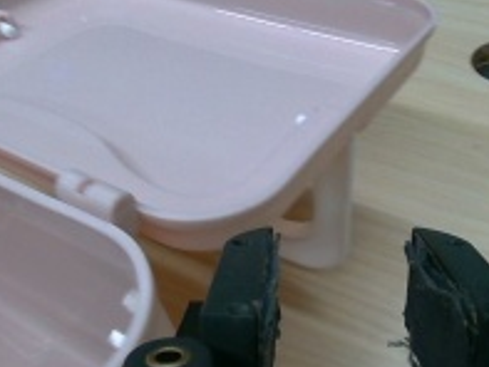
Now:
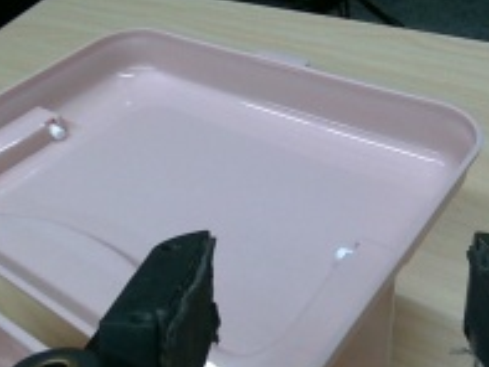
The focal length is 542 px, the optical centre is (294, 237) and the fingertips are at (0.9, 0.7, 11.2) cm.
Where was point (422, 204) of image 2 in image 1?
[377, 75]
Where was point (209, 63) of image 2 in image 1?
out of view
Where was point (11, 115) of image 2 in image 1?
out of view
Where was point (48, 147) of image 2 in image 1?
out of view
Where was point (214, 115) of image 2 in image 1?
[173, 20]
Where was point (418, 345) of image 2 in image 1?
[374, 246]
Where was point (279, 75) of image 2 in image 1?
out of view
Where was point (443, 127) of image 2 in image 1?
[398, 16]
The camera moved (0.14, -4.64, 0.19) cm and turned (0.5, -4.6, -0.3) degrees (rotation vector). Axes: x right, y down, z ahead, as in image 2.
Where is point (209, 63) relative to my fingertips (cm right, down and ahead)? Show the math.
Same point in image 1: out of view, so can't triangulate
Estimated depth ≈ 28.2 cm
Right of the camera = (x − centre x) × depth ÷ focal length = (209 − 294) × 28.2 ÷ 542 = -4.4 cm
Down from the camera = (y − centre y) × depth ÷ focal length = (63 − 237) × 28.2 ÷ 542 = -9.1 cm
Offset = (right, down, depth) − fingertips = (-4.4, -9.1, 28.2) − (0.9, 0.7, 11.2) = (-5.3, -9.8, 17.0) cm
Between the fingers? no
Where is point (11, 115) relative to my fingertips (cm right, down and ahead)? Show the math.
Same point in image 1: out of view, so can't triangulate
Estimated depth ≈ 26.5 cm
Right of the camera ≈ -14.0 cm
Down from the camera ≈ -6.0 cm
Offset = (right, down, depth) − fingertips = (-14.0, -6.0, 26.5) − (0.9, 0.7, 11.2) = (-14.9, -6.7, 15.3) cm
Between the fingers? no
